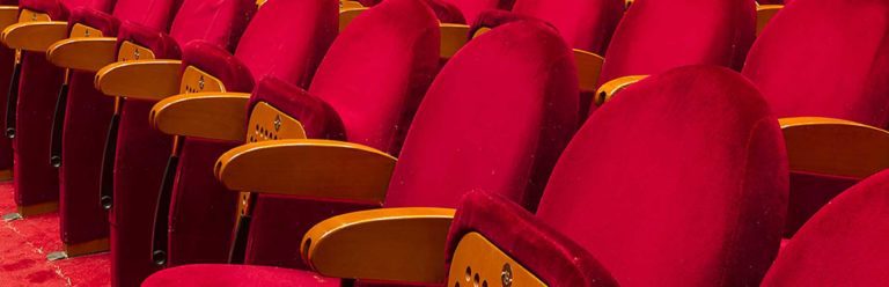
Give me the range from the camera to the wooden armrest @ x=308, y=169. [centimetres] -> 325.4
